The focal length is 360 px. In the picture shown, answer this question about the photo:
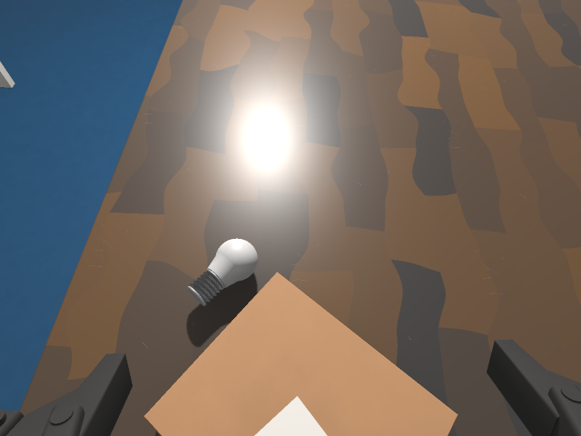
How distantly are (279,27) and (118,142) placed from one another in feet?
4.380

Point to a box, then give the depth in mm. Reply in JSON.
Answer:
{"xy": [291, 364], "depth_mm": 297}

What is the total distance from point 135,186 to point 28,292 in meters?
1.192

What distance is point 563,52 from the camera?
651mm

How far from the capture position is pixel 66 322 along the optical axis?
349 millimetres

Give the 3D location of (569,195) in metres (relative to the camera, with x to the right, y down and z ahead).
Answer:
(0.362, -0.029, 0.473)

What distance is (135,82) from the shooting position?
6.384ft

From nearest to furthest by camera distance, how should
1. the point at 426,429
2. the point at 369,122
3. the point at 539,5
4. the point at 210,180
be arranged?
the point at 426,429 → the point at 210,180 → the point at 369,122 → the point at 539,5

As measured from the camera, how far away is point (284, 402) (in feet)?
0.925

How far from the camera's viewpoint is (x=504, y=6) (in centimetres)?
72.6

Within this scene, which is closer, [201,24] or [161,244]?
[161,244]

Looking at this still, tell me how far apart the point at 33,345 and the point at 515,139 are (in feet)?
4.821

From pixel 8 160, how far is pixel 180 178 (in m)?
1.629

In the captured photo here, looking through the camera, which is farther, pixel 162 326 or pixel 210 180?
pixel 210 180

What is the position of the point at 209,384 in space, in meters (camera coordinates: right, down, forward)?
(-0.064, 0.131, 0.286)

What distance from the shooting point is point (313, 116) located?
52.2 centimetres

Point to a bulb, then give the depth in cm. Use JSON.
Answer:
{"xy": [225, 270], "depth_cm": 34.9}

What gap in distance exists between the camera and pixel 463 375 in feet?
1.132

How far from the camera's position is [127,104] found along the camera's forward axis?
185.0cm
